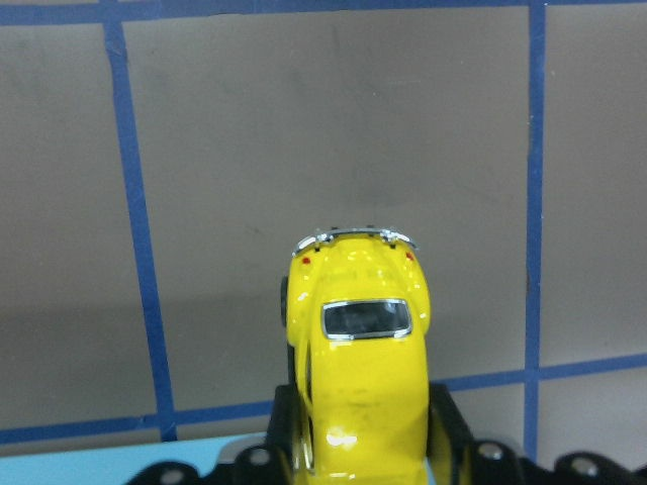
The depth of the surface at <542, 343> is 31.1 centimeters.
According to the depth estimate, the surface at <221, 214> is 27.4 centimeters from the camera.
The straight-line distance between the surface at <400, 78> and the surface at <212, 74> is 10.7 centimeters.
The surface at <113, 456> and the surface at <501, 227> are 27.5 centimeters apart.
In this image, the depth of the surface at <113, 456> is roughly 27.8 centimeters.
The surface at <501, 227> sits 29.5 centimeters from the camera.
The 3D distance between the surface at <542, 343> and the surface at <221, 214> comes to 22.5 centimeters.
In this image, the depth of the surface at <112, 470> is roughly 26.8 centimeters.
